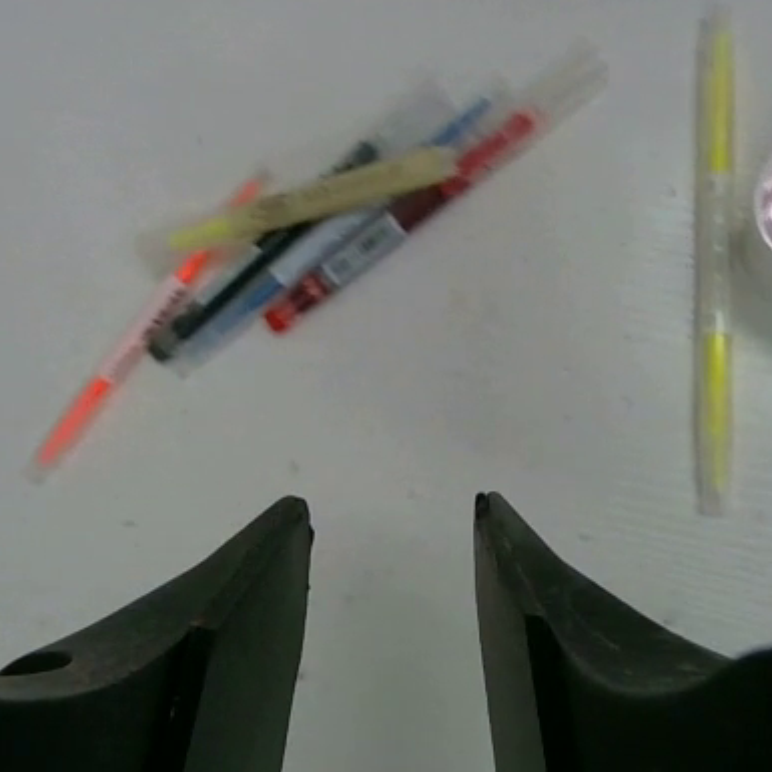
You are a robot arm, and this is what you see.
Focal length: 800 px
how far do the fingers have to go forward to get to the lone yellow pen
Use a full sentence.
Answer: Moving straight along its axis, the tool tip reaches the level of the lone yellow pen after 10.4 centimetres.
Tell me if the lone yellow pen is further right than the fingers. Write 1 for yes and 0 for no.
Answer: 1
